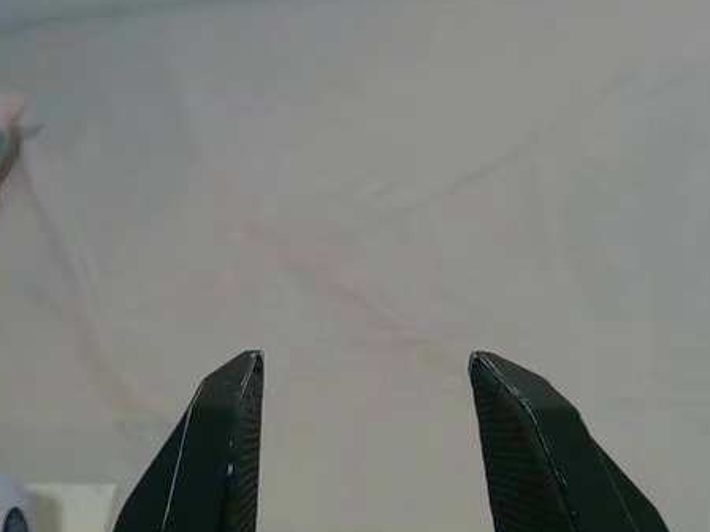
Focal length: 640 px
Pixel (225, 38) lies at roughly 830 millimetres from the camera.
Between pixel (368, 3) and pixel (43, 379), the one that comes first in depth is pixel (43, 379).
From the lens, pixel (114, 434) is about 441 millimetres away.
